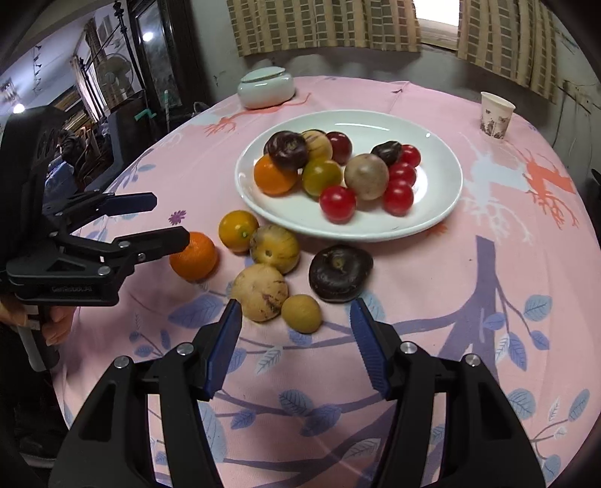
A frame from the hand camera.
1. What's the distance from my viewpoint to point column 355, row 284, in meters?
0.155 m
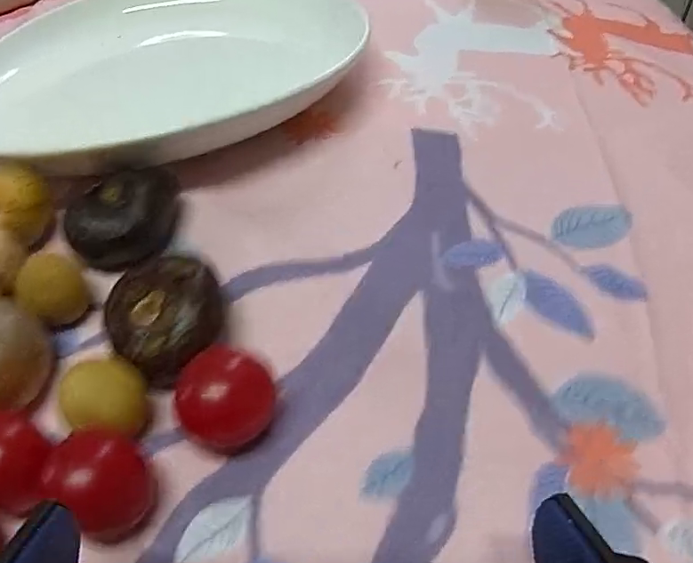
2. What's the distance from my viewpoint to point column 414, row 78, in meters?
0.310 m
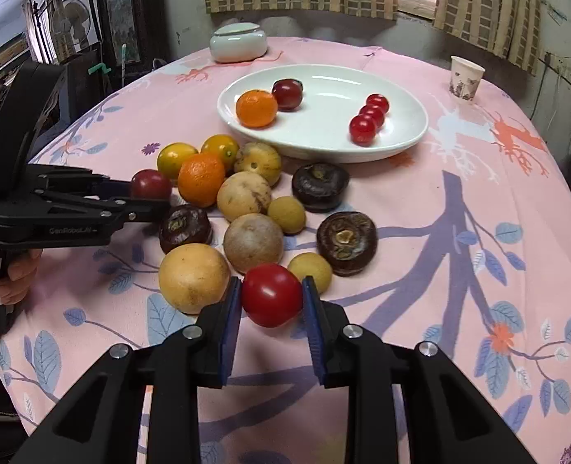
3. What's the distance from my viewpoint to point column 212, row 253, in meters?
0.150 m
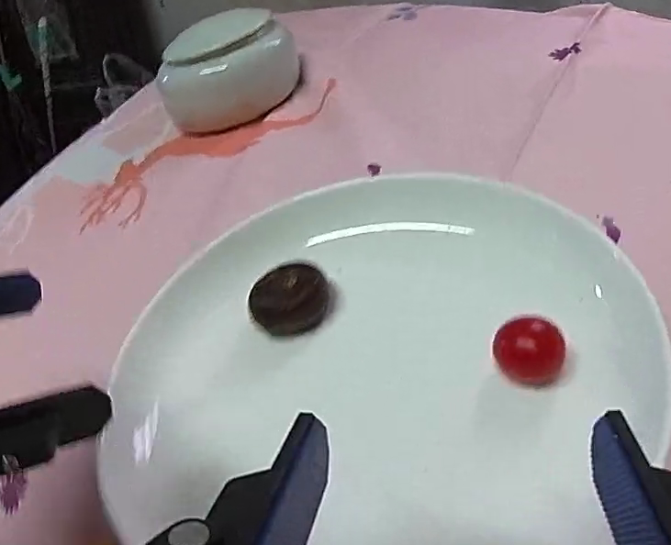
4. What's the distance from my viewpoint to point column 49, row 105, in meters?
1.510 m
